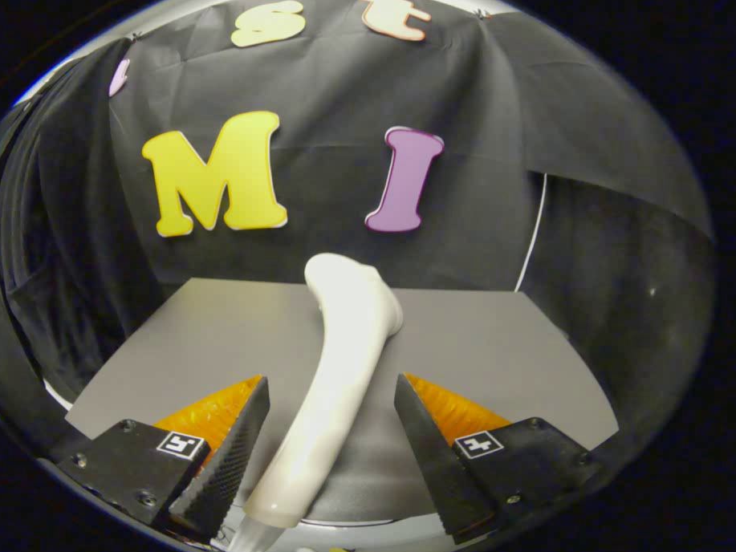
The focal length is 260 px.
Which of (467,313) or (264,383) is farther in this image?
(467,313)

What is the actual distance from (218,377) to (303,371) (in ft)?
0.244

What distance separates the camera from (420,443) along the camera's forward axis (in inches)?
3.58

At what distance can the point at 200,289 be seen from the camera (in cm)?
30.1

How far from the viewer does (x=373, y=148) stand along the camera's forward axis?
0.513 metres

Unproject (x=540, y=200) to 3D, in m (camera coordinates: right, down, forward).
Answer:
(0.468, -0.228, 0.543)

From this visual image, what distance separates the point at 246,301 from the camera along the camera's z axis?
28.7cm

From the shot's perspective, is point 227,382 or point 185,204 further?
point 185,204

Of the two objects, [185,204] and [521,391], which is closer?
[521,391]

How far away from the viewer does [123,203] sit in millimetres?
186

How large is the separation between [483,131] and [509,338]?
0.564 m

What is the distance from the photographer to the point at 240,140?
43.2 cm

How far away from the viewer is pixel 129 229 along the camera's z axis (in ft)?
0.661

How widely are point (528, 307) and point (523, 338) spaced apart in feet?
0.284

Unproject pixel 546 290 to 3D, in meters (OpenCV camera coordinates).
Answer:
(0.474, 0.039, 0.555)

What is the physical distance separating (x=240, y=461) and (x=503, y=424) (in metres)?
0.113

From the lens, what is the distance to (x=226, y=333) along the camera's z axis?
22.8cm
